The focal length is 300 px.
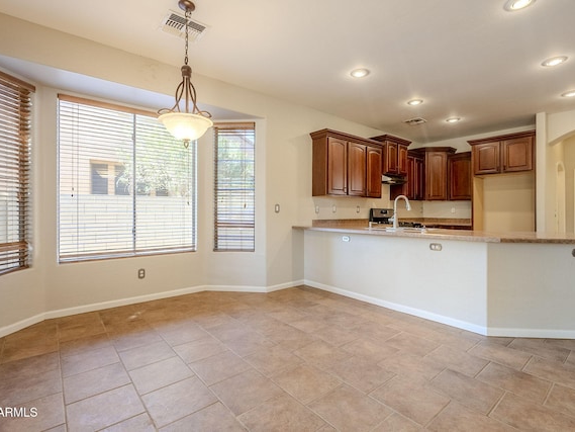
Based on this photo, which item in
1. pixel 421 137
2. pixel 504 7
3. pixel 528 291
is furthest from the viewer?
pixel 421 137

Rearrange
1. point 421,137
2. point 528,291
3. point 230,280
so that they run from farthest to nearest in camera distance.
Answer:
point 421,137
point 230,280
point 528,291

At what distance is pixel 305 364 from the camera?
2.24m

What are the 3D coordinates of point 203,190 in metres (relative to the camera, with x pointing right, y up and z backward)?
(-1.17, 0.35, -4.21)

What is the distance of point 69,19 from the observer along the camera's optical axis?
258cm

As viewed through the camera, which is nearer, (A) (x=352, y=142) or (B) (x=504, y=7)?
(B) (x=504, y=7)

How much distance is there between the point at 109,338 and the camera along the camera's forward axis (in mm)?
2693

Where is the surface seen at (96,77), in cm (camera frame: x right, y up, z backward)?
(-186, 135, -293)

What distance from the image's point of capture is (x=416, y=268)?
3.31 metres

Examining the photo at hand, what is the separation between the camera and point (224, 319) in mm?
3177

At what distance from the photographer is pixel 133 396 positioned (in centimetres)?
185

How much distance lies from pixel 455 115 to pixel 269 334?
14.9 feet

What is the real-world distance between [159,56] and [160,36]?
40 cm

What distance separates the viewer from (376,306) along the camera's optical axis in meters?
3.65

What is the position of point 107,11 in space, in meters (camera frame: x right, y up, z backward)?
(-1.48, 1.68, -2.48)

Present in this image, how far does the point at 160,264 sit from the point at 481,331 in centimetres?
363

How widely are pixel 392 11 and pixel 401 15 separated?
0.36 feet

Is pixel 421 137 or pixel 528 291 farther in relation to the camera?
pixel 421 137

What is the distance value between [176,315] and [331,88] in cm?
335

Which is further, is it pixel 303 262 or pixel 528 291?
pixel 303 262

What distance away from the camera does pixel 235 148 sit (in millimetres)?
4255

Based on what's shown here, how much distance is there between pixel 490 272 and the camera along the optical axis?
9.18ft

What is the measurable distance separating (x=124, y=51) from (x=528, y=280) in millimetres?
4526
